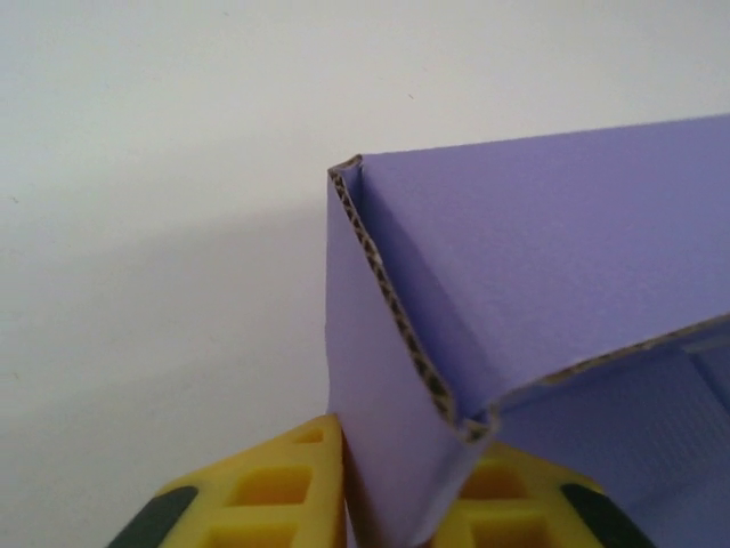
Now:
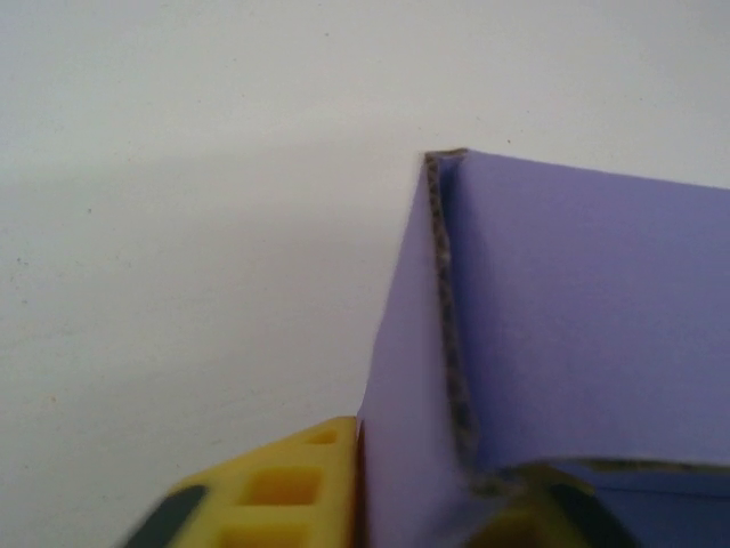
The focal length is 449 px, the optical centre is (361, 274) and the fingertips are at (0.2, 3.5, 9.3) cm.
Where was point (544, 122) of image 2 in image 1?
[440, 76]
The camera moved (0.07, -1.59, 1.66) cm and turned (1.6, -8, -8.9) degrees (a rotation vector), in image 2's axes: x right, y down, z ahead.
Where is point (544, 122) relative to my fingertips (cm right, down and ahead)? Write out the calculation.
In image 1: (440, 76)
Lens distortion: small
Without the rotation = (440, 76) rotated by (-1.6, 8, 8.9) degrees = (535, 103)
Shift in y = 103 − 122 = -19 px
Pixels from centre = 103 − 274 = -171 px
Depth = (focal length × move down − pixels from centre × move ahead) / shift = (449 × (-1.59) − (-171) × 1.66) / (-19) = (-713.91 − (-283.86)) / (-19) = -430.05 / (-19) = 22.6 cm
Right of the camera = (x − centre x) × depth / focal length = (544 − 361) × 22.6 / 449 = 9.2 cm
Down from the camera = (y − centre y) × depth / focal length = (122 − 274) × 22.6 / 449 = -7.7 cm
Offset = (right, down, depth) − fingertips = (9.2, -7.7, 22.6) − (0.2, 3.5, 9.3) = (9.0, -11.2, 13.3) cm
If I closed now, would that point be between the fingertips? no
